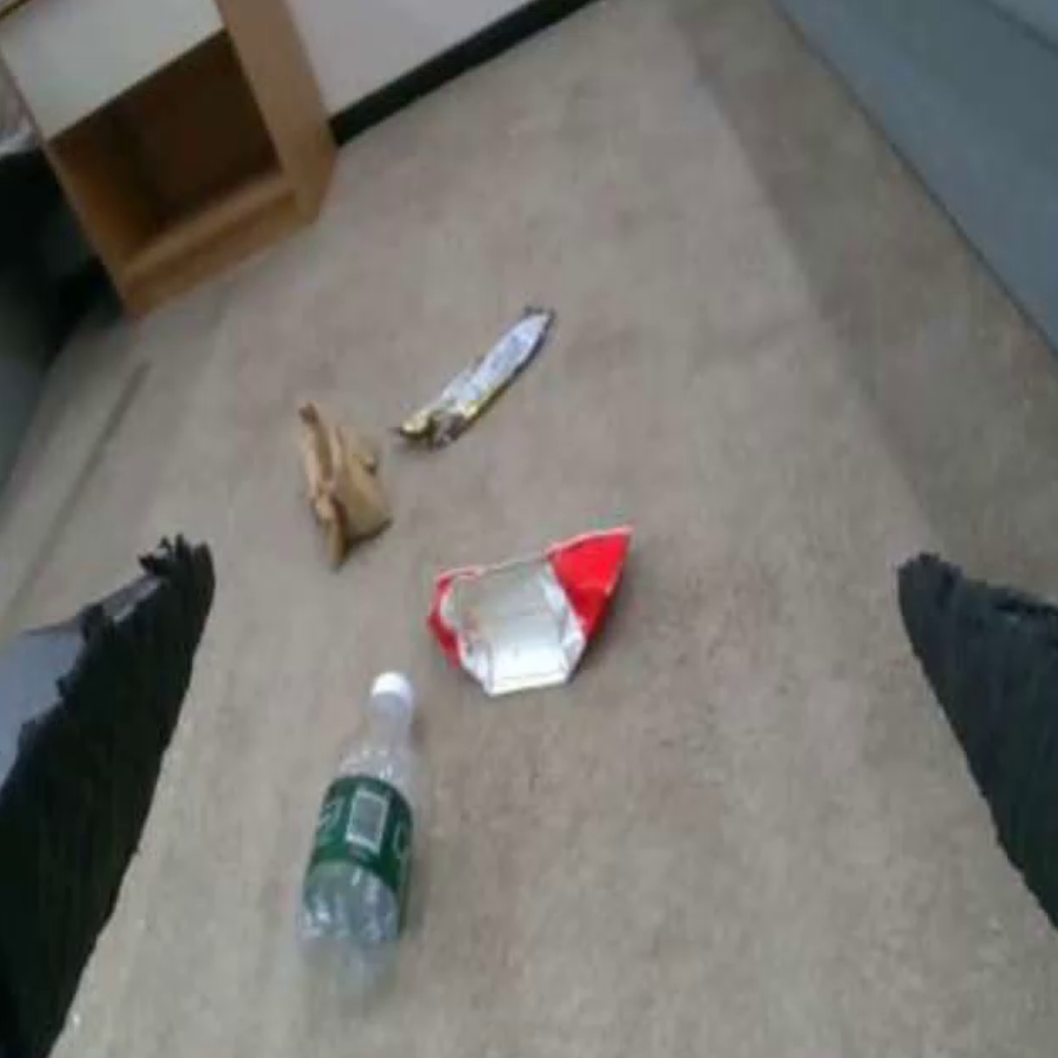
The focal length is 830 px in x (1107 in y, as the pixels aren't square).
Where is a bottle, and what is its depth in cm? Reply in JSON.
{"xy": [355, 893], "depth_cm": 48.5}
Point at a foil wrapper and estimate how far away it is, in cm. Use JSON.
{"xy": [517, 623], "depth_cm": 59.4}
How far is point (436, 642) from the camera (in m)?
0.673
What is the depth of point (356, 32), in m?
1.636
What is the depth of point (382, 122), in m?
1.707
